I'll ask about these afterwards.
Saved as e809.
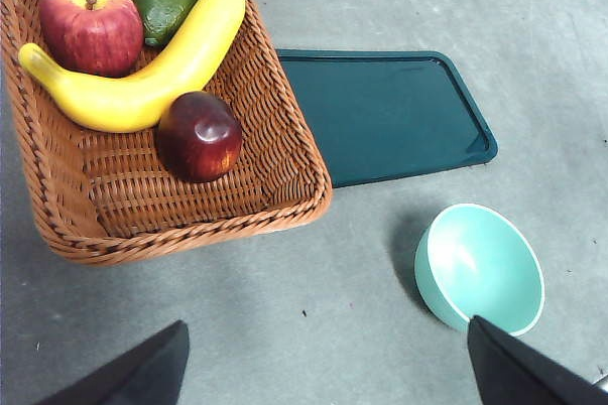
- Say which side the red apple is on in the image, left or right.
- Left
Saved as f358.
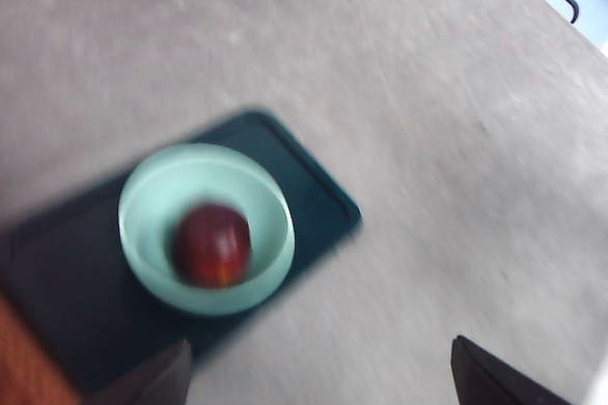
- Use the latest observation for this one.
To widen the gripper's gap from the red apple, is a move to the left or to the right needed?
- Right
